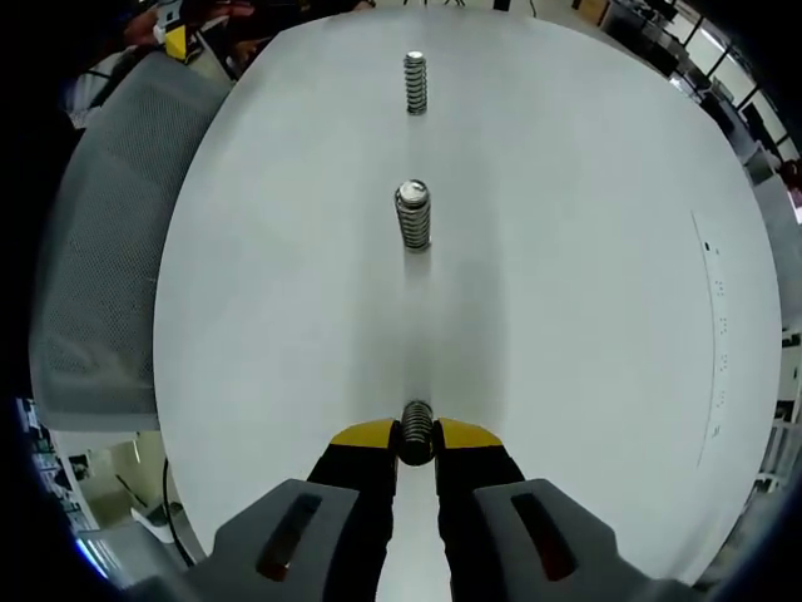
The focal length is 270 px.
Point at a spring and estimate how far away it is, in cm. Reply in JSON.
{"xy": [414, 200], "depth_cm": 10.3}
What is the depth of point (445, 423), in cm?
10.7
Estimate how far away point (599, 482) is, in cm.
13.0
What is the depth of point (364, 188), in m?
0.167
